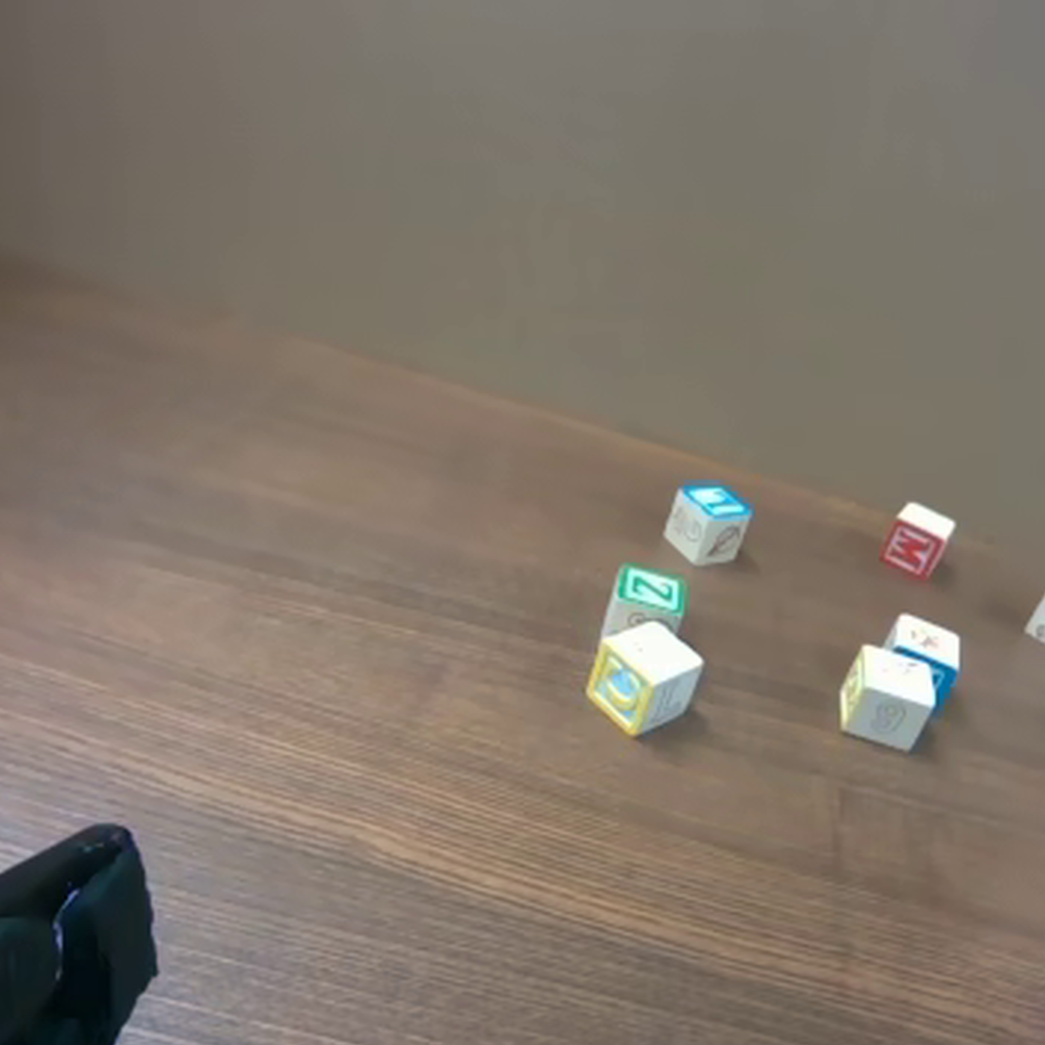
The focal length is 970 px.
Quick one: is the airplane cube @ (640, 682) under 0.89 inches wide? No.
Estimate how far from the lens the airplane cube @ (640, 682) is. 368 millimetres.
